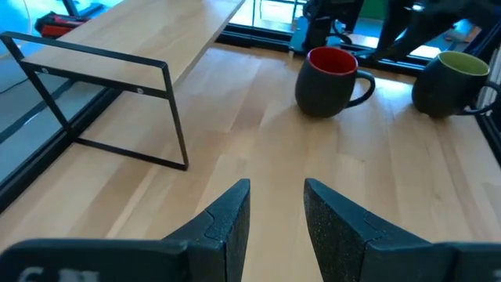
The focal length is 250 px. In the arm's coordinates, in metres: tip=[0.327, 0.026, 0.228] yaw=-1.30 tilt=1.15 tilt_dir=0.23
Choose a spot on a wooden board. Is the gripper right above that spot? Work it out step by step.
Wooden board: pixel (164, 30)
Spot straight below the gripper: below the image
Error right in the image ~ -0.139 m
Error up in the image ~ 0.325 m
Image right, in the arm's axes = (cos(yaw), sin(yaw)) = (cos(-1.30), sin(-1.30)) = (0.267, -0.964)
Image up, in the arm's axes = (-sin(yaw), cos(yaw)) = (0.964, 0.267)
Move = error right * image right + error up * image up = -0.139 * (0.267, -0.964) + 0.325 * (0.964, 0.267) = (0.276, 0.221) m
Target = tip + move = (0.327, 0.026) + (0.276, 0.221) = (0.603, 0.247) m
Length of the move = sqrt(0.276**2 + 0.221**2) = 0.354 m
Lined up (within 0.02 m)? 0.354 >= 0.02, so no
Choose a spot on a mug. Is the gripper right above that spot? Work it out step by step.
Mug: pixel (329, 81)
Spot straight below the gripper: below the image
Error right in the image ~ 0.126 m
Error up in the image ~ 0.303 m
Image right, in the arm's axes = (cos(yaw), sin(yaw)) = (cos(-1.30), sin(-1.30)) = (0.267, -0.964)
Image up, in the arm's axes = (-sin(yaw), cos(yaw)) = (0.964, 0.267)
Move = error right * image right + error up * image up = 0.126 * (0.267, -0.964) + 0.303 * (0.964, 0.267) = (0.326, -0.041) m
Target = tip + move = (0.327, 0.026) + (0.326, -0.041) = (0.653, -0.015) m
Length of the move = sqrt(0.326**2 + (-0.041)**2) = 0.329 m
Lined up (within 0.02 m)? 0.329 >= 0.02, so no
